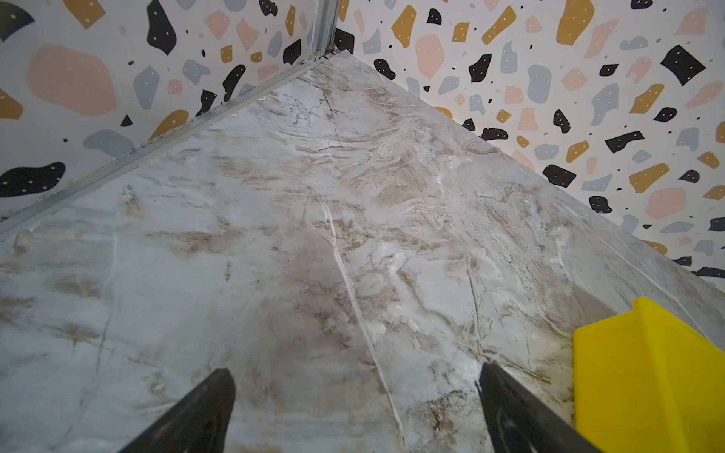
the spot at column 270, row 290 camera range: 20.2 cm
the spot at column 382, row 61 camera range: 47.7 cm
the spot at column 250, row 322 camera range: 18.6 cm
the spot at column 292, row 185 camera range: 26.5 cm
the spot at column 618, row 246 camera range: 41.9 cm
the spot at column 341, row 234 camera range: 25.2 cm
